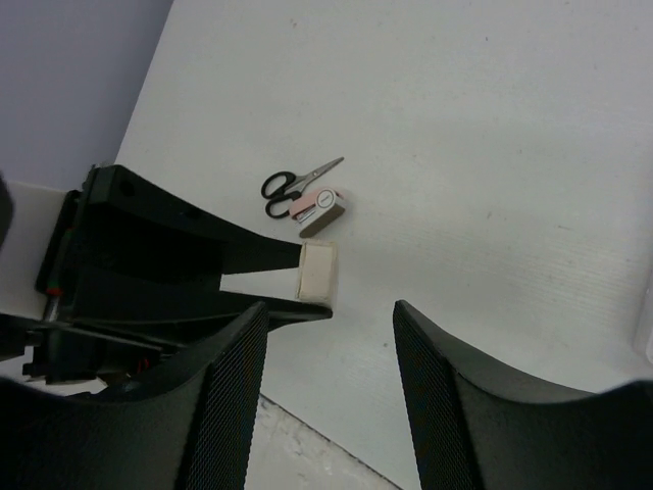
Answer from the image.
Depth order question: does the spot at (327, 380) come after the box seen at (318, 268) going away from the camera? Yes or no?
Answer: yes
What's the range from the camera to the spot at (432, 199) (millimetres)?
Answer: 405
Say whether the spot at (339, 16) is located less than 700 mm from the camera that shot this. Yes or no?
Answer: yes
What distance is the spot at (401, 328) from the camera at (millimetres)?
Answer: 132
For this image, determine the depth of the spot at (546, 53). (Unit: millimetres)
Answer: 374
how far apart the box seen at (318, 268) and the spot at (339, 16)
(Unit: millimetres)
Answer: 437
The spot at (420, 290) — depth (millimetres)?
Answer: 395
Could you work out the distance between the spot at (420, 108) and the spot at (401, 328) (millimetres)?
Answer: 354
